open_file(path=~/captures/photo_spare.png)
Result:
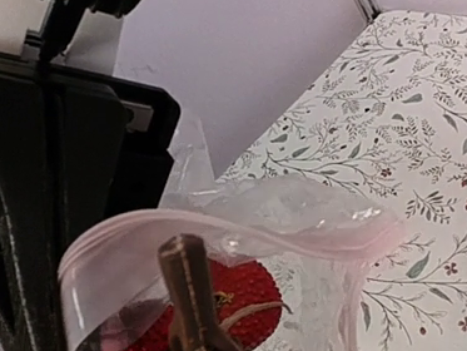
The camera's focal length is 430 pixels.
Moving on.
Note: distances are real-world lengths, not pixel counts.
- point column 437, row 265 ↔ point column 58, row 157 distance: 40.4 cm
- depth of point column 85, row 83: 11.8 cm
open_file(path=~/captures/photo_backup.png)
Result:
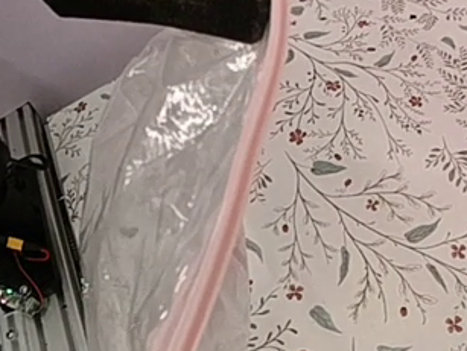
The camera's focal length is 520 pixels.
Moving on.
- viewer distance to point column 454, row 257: 39.6 cm
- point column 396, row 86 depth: 51.8 cm
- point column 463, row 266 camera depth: 38.9 cm
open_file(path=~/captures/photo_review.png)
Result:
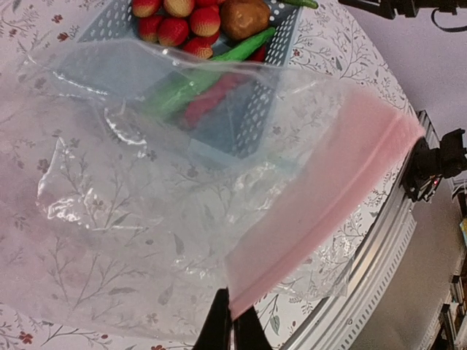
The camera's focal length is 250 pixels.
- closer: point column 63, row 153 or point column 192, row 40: point column 63, row 153
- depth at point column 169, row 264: 25.5 cm
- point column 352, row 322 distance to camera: 33.9 cm
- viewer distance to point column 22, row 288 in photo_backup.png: 47.0 cm
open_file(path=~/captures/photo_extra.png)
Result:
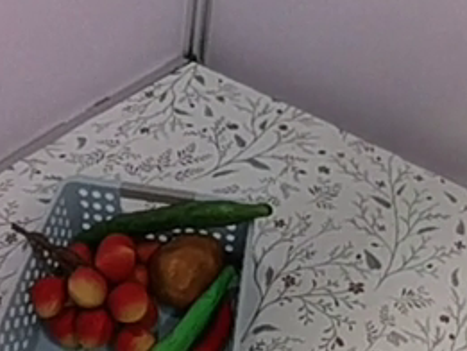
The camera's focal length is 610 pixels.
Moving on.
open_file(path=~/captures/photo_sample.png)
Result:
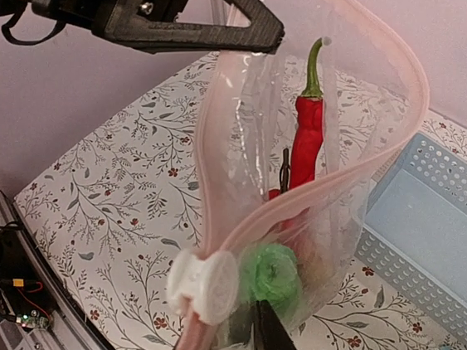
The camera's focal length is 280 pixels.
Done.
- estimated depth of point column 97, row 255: 36.5 cm
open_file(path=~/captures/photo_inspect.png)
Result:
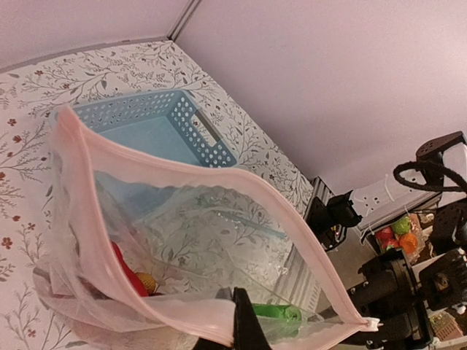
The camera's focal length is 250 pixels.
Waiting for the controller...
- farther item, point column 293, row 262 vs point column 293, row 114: point column 293, row 114
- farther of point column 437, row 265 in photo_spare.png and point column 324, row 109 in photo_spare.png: point column 324, row 109 in photo_spare.png
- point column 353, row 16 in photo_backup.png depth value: 59.9 cm
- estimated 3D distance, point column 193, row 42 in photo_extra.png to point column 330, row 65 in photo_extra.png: 26.0 cm
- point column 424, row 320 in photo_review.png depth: 44.4 cm
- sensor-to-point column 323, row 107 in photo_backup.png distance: 52.7 cm
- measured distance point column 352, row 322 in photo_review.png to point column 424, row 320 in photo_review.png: 36.3 cm
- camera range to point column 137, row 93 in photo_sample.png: 66.0 cm
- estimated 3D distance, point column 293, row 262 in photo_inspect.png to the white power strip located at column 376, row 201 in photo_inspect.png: 24.1 cm
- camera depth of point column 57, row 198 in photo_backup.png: 55.4 cm
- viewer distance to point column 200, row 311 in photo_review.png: 26.1 cm
